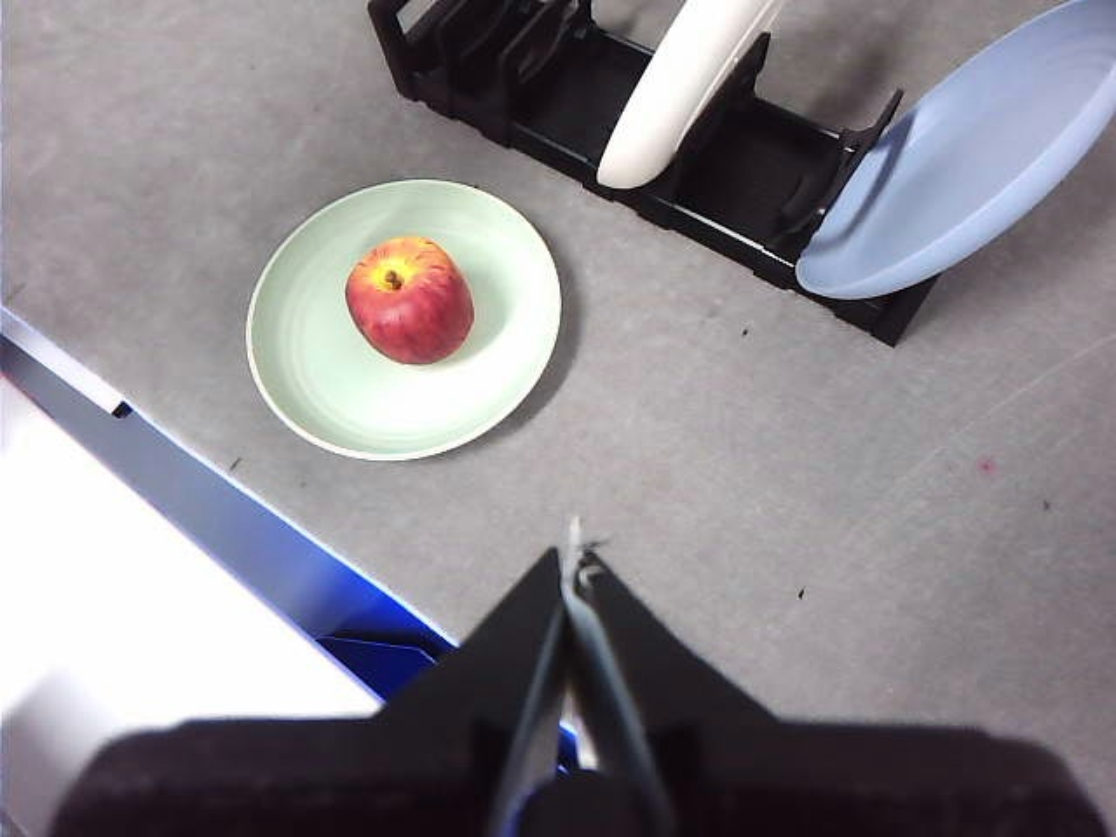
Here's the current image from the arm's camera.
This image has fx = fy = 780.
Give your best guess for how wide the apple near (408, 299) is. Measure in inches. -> 2.7 inches
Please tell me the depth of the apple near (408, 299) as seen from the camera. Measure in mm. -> 447 millimeters
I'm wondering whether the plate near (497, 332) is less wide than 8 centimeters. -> no
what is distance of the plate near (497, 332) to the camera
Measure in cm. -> 50.9 centimeters
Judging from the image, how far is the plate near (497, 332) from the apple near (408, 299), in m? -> 0.077 meters
